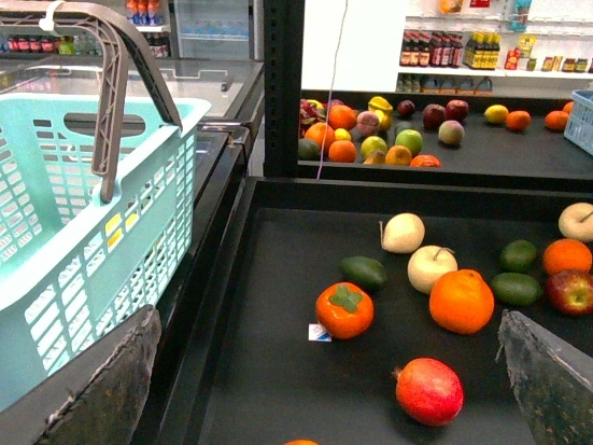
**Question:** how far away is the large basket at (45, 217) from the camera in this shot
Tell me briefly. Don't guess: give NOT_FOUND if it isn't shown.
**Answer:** The distance from the camera to the large basket at (45, 217) is 57.5 cm.

